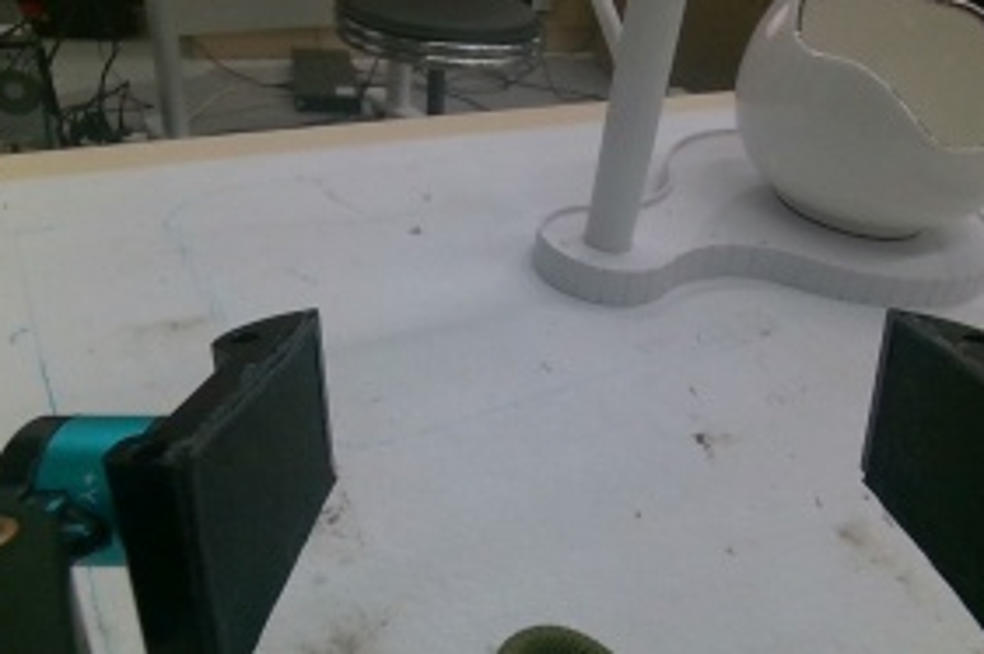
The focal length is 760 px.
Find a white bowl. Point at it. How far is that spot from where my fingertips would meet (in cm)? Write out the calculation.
Where the fingertips would meet: pixel (597, 400), depth ≈ 11.4 cm
White bowl: pixel (894, 113), depth ≈ 29.3 cm
Ahead = object depth - fingertip depth = 29.3 - 11.4 = 17.9 cm
Right of the fingertips ≈ 13.1 cm
Down from the fingertips ≈ -9.9 cm
Straight-line distance = sqrt(ahead^2 + right^2 + down^2) = sqrt(17.9^2 + 13.1^2 + (-9.9)^2) = 24.3 cm
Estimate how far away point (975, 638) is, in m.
0.194
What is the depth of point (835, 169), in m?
0.321
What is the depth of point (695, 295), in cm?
31.5
